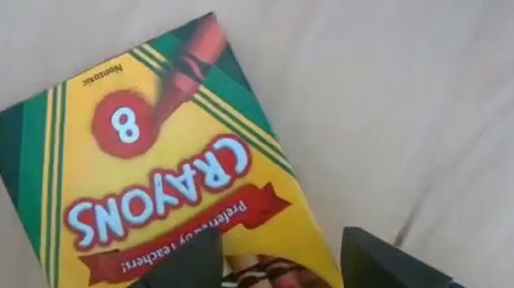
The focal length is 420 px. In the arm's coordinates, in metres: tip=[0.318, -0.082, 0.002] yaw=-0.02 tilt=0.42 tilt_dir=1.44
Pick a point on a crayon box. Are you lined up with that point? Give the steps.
Crayon box: at (164, 189)
Spot straight below the gripper: (280, 246)
Error right in the picture ≈ -0.030 m
Error up in the picture ≈ 0.015 m
Picture right, in the arm's axes = (cos(yaw), sin(yaw)) = (cos(-0.02), sin(-0.02)) = (1.000, -0.020)
Picture up, in the arm's axes = (-sin(yaw), cos(yaw)) = (0.020, 1.000)
Move = error right × picture right + error up × picture up = -0.030 × (1.000, -0.020) + 0.015 × (0.020, 1.000) = (-0.030, 0.016) m
Target = tip + move = (0.318, -0.082) + (-0.030, 0.016) = (0.288, -0.066) m
Length of the move = √((-0.030)² + 0.016²) = 0.034 m
Lined up (within 0.02 m)? 0.034 ≥ 0.02, so no
